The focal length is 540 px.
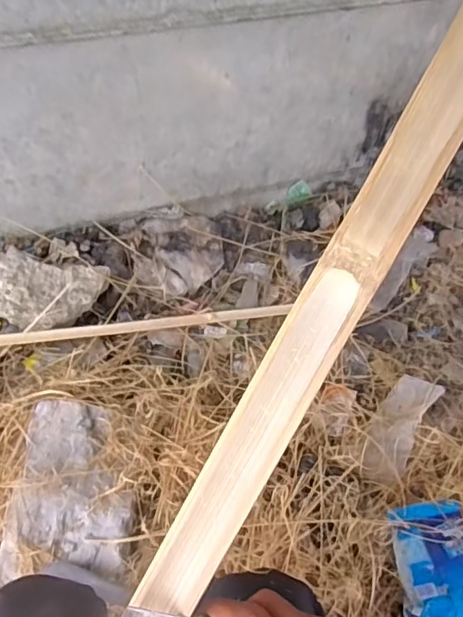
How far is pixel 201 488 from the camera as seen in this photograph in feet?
0.904

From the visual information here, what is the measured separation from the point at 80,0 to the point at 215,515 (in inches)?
37.27

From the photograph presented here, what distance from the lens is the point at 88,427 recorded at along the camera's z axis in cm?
88.6

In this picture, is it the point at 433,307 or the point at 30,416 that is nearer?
the point at 30,416

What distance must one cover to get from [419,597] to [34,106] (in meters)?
1.069

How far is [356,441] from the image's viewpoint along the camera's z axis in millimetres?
975

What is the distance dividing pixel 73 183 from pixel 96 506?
700mm

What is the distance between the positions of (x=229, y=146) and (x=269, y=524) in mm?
844

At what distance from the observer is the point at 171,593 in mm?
268

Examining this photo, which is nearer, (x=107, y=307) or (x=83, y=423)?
(x=83, y=423)

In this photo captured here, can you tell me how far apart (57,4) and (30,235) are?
0.453 metres

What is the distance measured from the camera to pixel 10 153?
3.582 ft

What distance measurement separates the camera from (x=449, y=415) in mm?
1057

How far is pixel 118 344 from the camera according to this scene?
3.600 ft

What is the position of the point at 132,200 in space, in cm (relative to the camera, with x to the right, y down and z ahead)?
(-22.9, -23.8, 127.9)

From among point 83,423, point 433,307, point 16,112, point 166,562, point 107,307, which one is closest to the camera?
point 166,562

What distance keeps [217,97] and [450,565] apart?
981 mm

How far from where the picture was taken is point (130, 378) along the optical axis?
3.392ft

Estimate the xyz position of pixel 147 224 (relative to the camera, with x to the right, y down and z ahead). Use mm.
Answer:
(-195, -184, 1277)

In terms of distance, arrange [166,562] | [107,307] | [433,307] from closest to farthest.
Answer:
[166,562] < [107,307] < [433,307]

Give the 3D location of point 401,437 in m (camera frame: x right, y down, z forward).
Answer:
(0.313, 0.241, 0.976)

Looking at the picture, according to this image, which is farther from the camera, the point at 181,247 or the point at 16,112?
the point at 181,247

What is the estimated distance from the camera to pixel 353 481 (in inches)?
33.72
